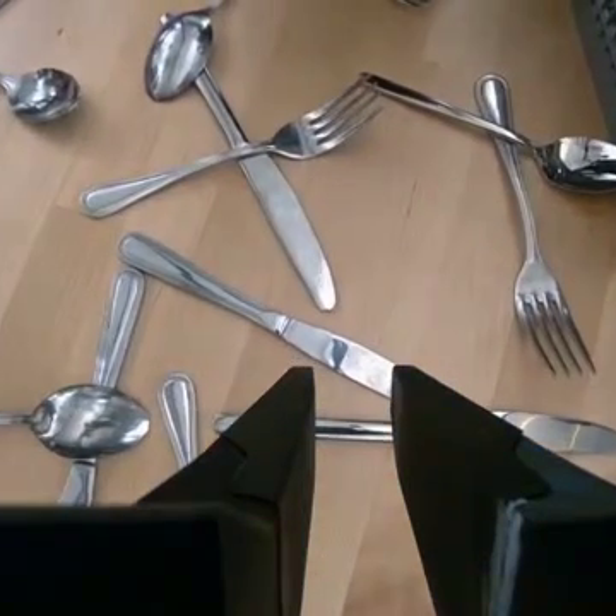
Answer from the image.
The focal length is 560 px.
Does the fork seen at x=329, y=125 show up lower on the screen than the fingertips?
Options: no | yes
no
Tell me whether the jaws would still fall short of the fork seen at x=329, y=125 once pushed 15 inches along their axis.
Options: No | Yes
No
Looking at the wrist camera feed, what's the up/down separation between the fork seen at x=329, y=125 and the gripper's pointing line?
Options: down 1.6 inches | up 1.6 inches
up 1.6 inches
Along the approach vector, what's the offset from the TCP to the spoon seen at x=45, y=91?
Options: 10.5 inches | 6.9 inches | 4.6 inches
10.5 inches
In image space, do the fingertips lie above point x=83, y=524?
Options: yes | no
yes
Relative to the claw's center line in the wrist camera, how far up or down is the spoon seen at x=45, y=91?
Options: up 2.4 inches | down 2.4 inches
up 2.4 inches
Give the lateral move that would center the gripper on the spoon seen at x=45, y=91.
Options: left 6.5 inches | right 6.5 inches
left 6.5 inches
